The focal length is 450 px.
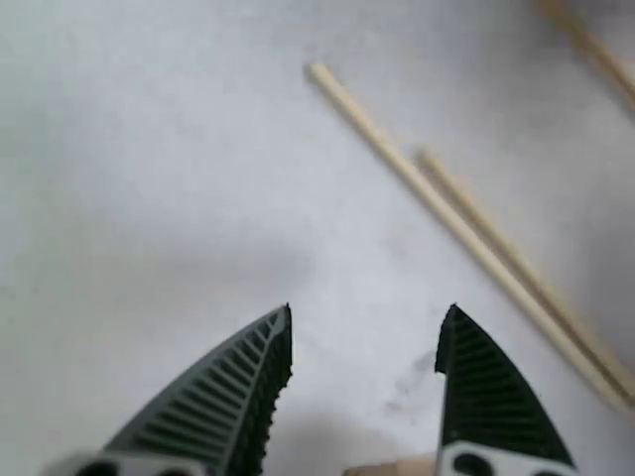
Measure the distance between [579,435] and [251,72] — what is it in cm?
20.0

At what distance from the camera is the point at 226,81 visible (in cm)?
17.7

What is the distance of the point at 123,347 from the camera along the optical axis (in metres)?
0.196

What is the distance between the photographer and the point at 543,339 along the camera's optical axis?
0.180 m

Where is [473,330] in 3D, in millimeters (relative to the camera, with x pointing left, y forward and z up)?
(-38, 110, -23)

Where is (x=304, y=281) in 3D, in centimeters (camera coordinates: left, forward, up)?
(0.6, 18.5, -1.8)

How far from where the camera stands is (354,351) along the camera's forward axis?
7.40 inches

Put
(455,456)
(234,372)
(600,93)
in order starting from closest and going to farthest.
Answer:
(455,456) < (234,372) < (600,93)

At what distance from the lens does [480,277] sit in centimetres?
17.8

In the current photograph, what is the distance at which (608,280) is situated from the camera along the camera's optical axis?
0.570 ft

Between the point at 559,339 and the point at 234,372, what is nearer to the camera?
the point at 234,372

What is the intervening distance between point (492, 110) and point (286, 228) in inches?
3.58

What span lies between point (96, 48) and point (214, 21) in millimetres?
50

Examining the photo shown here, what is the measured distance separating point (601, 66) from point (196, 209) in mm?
163

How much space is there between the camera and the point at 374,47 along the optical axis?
17.0 cm

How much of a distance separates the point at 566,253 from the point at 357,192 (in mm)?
83

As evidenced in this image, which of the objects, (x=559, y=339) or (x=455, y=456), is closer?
(x=455, y=456)

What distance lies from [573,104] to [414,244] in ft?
0.254

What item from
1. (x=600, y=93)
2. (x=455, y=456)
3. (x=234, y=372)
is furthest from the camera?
(x=600, y=93)

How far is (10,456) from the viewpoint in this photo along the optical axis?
0.213 meters

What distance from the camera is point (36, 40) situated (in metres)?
0.182

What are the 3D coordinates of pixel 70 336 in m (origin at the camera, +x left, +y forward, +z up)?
(0.109, 0.198, -0.044)
